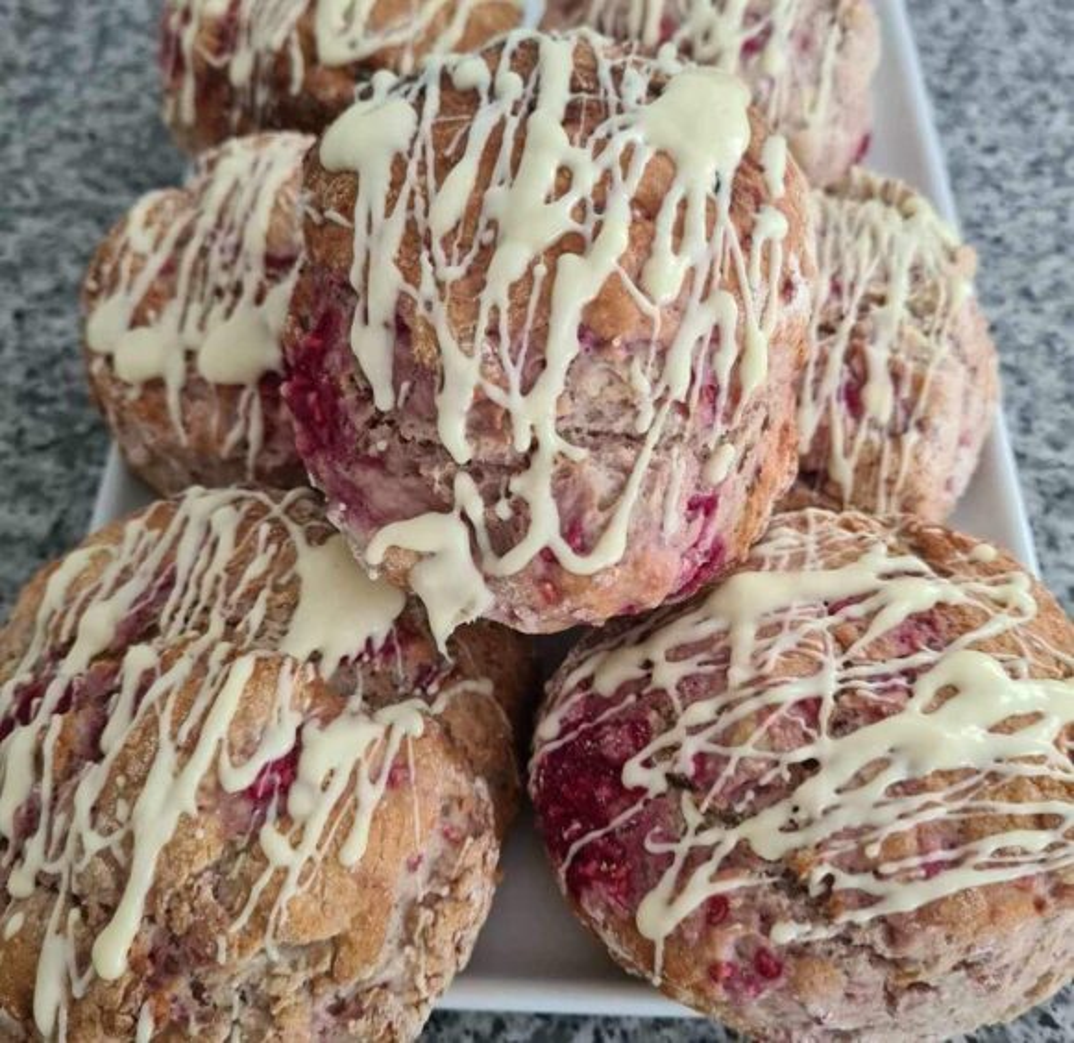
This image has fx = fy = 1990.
Say the depth of the raspberry scone located at [551, 331]. (in m)
0.268
To grasp the raspberry scone located at [551, 331], what opening width is needed? (in m)
0.083
